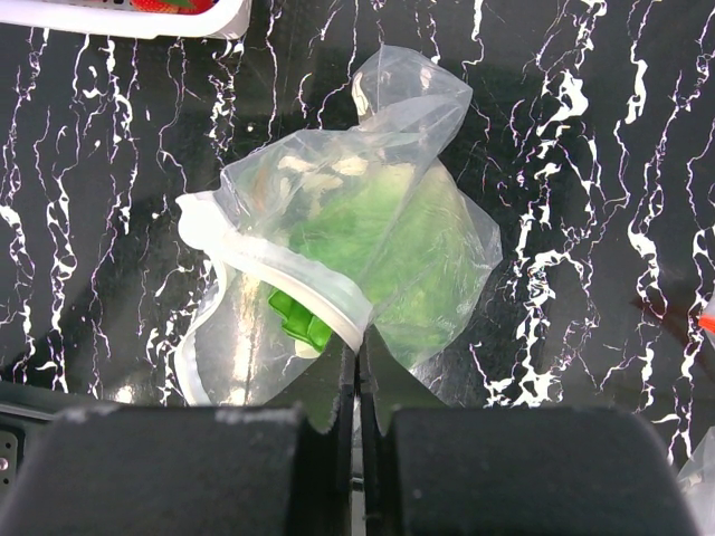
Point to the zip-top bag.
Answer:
(447, 239)

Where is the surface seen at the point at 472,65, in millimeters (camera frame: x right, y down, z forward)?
(96, -181, 380)

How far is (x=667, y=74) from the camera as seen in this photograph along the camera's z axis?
36.3cm

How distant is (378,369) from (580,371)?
35.9cm

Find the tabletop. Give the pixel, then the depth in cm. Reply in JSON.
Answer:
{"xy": [581, 168], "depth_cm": 37.8}

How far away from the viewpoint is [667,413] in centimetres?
38.9

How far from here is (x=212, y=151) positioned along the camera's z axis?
16.20 inches

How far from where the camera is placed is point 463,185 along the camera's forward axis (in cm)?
39.0

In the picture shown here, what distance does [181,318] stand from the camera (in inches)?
16.96

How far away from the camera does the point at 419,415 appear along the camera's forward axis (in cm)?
3.4

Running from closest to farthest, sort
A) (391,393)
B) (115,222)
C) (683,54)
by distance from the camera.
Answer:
(391,393) < (683,54) < (115,222)

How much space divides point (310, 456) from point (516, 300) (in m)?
0.38

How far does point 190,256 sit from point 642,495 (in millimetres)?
437

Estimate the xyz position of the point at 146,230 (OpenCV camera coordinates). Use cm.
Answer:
(-21.0, -4.1, 42.6)

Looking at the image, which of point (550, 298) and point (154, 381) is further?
point (154, 381)

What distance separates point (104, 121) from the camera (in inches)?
16.54

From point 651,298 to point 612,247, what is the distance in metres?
0.06

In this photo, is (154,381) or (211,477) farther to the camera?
(154,381)

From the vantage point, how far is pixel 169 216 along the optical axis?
42.2cm
